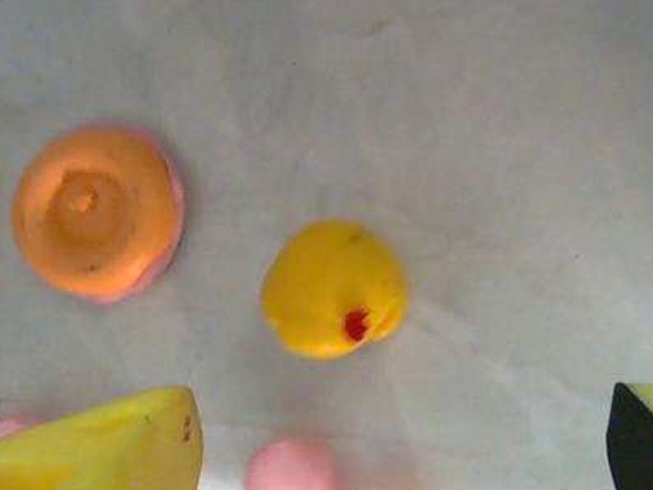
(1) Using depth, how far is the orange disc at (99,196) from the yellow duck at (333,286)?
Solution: roughly 9.9 cm
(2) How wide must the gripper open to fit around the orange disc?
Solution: roughly 5.8 cm
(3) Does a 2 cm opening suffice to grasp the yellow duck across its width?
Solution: no
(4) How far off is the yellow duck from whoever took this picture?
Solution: roughly 17.2 cm
